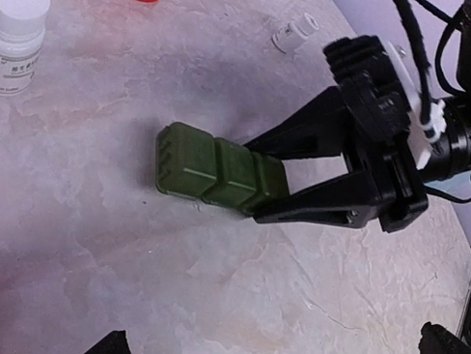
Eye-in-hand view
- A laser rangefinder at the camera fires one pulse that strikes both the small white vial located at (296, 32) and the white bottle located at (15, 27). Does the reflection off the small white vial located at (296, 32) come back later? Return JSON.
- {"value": "yes"}
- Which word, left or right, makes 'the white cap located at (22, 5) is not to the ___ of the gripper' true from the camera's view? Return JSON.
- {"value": "right"}
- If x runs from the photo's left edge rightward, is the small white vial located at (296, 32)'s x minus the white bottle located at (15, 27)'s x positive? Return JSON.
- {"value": "yes"}
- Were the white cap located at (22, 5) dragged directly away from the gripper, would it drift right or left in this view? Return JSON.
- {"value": "left"}
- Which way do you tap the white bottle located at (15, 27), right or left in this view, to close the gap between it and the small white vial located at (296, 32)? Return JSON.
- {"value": "right"}
